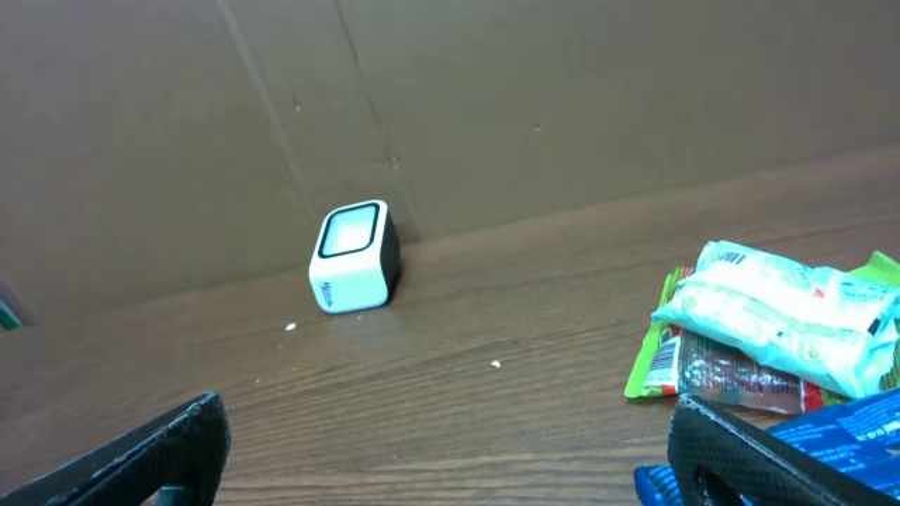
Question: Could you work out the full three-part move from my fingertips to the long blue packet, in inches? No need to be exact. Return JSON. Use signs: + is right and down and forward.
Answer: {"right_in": 7, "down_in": 3, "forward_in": 3}

